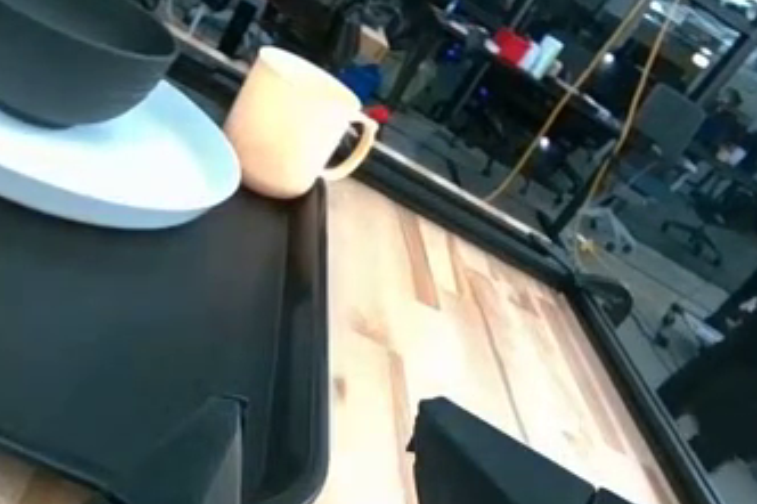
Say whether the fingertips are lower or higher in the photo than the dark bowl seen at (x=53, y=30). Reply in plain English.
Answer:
The fingertips are lower in the photo.
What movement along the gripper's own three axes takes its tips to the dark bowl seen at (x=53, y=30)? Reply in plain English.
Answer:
My fingers reach the dark bowl once I move 12.7 cm to the left, 5.9 cm up and 32.2 cm forward.
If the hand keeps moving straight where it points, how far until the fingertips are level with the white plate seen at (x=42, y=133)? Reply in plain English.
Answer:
The white plate lies ahead of the gripper tips, along the gripper axis, by 37.1 cm.
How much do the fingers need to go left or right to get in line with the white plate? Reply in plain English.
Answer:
Seen from the wrist camera, the white plate is offset from the fingertips by 15.3 cm to the left.
